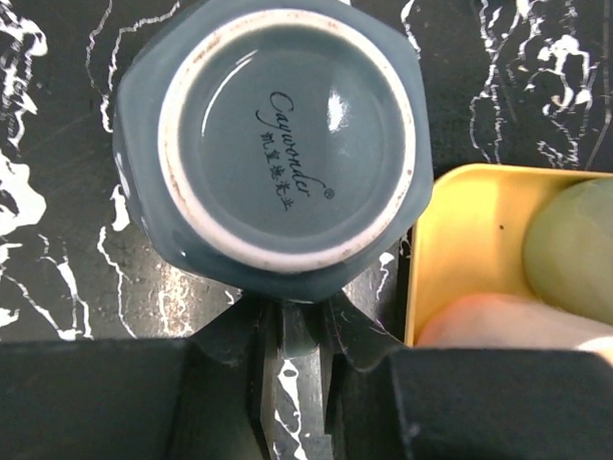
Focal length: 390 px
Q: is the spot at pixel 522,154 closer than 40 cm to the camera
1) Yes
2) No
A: 1)
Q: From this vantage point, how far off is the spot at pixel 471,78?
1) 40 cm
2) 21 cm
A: 2)
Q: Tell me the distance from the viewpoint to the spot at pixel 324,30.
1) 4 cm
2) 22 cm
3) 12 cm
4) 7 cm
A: 4)
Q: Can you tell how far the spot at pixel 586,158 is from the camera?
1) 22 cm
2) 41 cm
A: 1)
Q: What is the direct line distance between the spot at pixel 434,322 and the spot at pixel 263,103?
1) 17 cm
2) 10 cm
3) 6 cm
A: 1)
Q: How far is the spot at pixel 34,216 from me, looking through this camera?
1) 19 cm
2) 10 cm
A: 1)
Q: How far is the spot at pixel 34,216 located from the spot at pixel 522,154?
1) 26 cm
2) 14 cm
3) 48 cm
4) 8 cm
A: 1)
